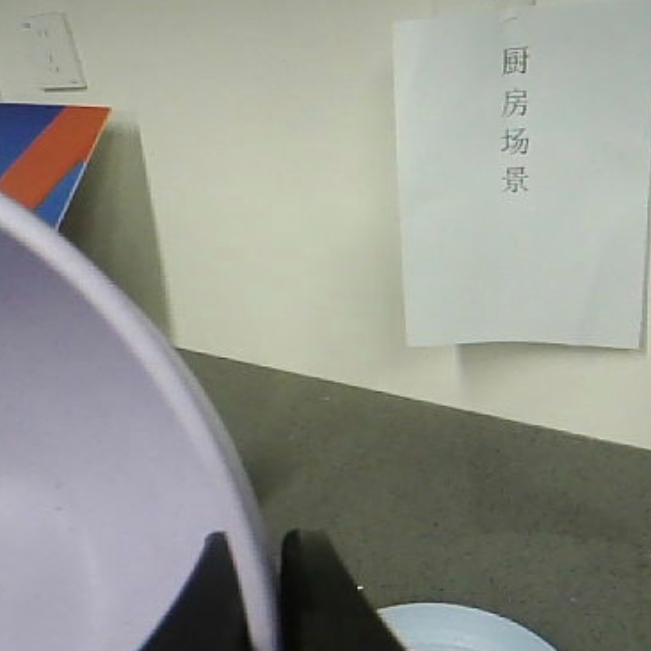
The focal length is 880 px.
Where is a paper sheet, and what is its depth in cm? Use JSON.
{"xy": [523, 105], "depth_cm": 74.9}
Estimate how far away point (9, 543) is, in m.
0.174
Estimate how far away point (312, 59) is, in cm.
87.1
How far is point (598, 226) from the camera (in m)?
0.773
